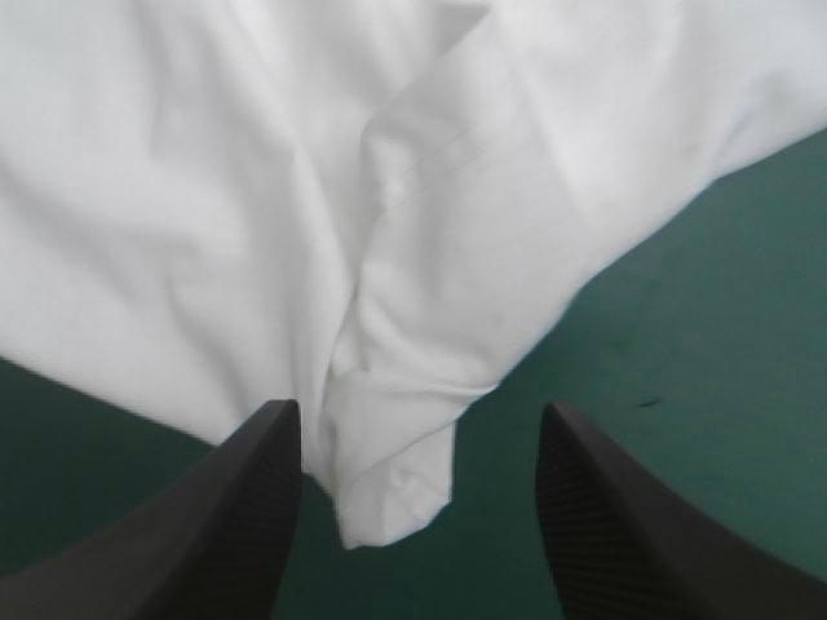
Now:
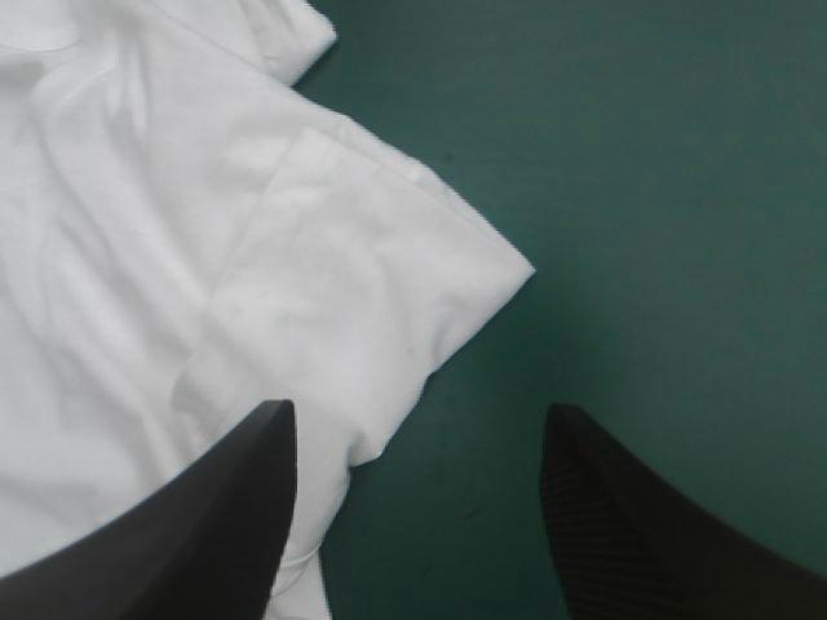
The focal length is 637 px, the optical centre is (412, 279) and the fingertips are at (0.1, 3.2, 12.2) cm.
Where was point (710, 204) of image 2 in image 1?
out of view
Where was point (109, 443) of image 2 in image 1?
[215, 187]
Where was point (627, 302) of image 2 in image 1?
out of view
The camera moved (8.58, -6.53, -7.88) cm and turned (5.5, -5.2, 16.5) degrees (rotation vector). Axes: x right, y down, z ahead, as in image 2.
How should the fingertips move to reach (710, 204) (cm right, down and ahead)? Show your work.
In image 1: out of view, so can't triangulate
Depth by eye ≈ 26.3 cm
Right of the camera = (x − centre x) × depth ÷ focal length = (710 − 412) × 26.3 ÷ 637 = 12.3 cm
Down from the camera = (y − centre y) × depth ÷ focal length = (204 − 279) × 26.3 ÷ 637 = -3.1 cm
Offset = (right, down, depth) − fingertips = (12.3, -3.1, 26.3) − (0.1, 3.2, 12.2) = (12.2, -6.3, 14.1) cm
Is that point where the fingertips would close? no
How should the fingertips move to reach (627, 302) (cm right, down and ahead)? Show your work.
In image 1: out of view, so can't triangulate
Depth by eye ≈ 26.8 cm
Right of the camera = (x − centre x) × depth ÷ focal length = (627 − 412) × 26.8 ÷ 637 = 9.0 cm
Down from the camera = (y − centre y) × depth ÷ focal length = (302 − 279) × 26.8 ÷ 637 = 1.0 cm
Offset = (right, down, depth) − fingertips = (9.0, 1.0, 26.8) − (0.1, 3.2, 12.2) = (8.9, -2.2, 14.6) cm
Is that point where the fingertips would close? no
